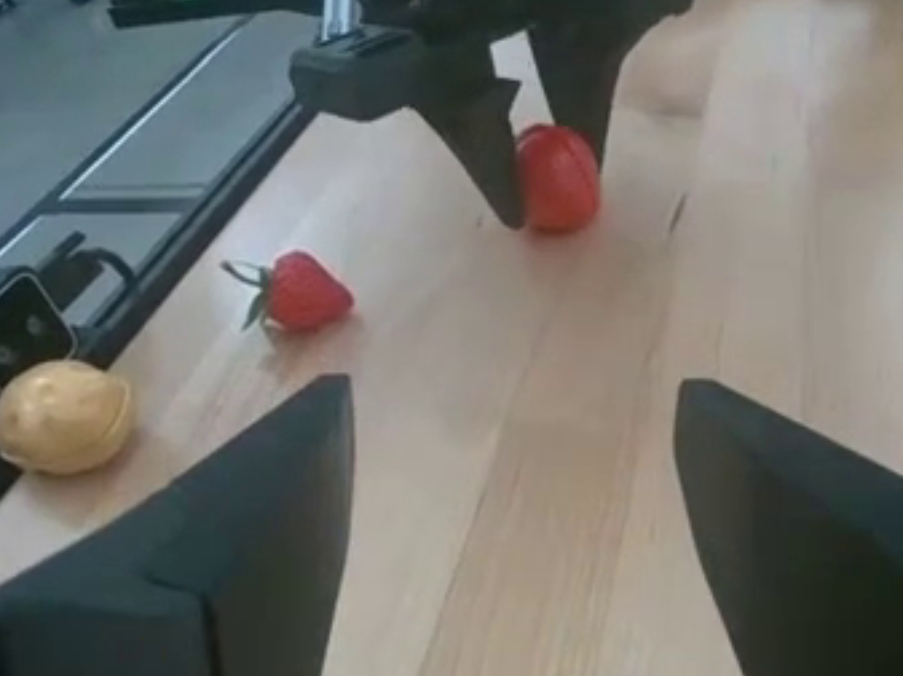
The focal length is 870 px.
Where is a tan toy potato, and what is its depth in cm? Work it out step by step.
Position in the image: (65, 406)
Edges: (61, 360), (61, 473)
Size in pixels = 473 − 360 = 113 px
Actual size ≈ 4.2 cm
Distance from the camera = focal length × actual size / size in pixels = 870 × 4.2 / 113 = 32.3 cm
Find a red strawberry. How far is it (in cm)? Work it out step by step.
Position in the image: (304, 299)
Edges: (284, 255), (294, 327)
Size in pixels = √((294 − 284)² + (327 − 255)²) = 73 px
Actual size ≈ 3.0 cm
Distance from the camera = focal length × actual size / size in pixels = 870 × 3.0 / 73 = 35.8 cm
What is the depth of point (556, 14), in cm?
31.7
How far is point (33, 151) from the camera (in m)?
3.211
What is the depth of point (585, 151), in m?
0.369
